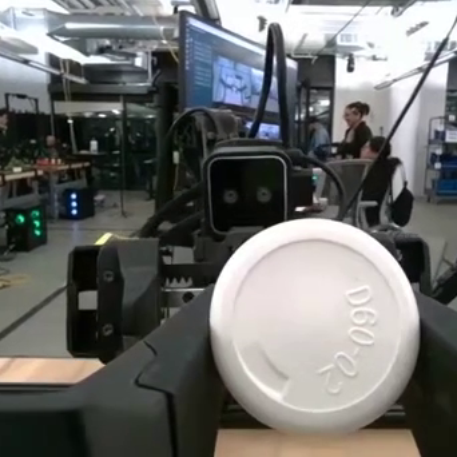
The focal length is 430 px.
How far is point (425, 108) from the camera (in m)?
5.566
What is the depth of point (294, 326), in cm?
7.7
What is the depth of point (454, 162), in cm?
559.1
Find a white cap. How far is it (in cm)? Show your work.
Location: (314, 317)
Edge pixels: (314, 219), (314, 432)
Apparent span = 432 - 219 = 213 px
Real span ≈ 3.7 cm
Depth = focal length * real span / apparent span = 430 * 3.7 / 213 = 7.5 cm
